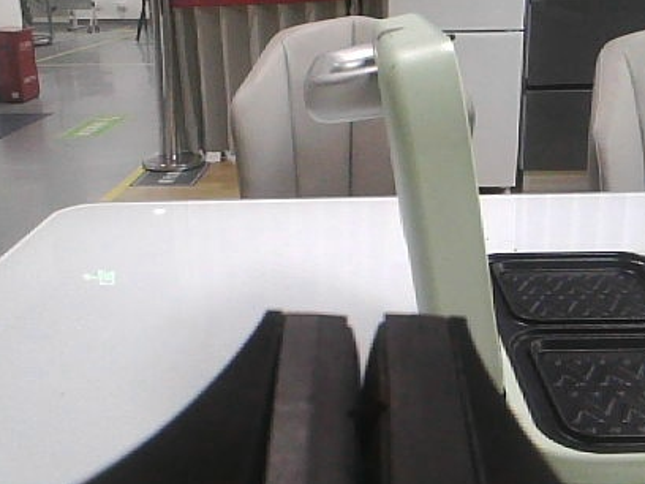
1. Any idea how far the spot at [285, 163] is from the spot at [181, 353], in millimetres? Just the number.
1056
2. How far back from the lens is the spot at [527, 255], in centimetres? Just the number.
58.3
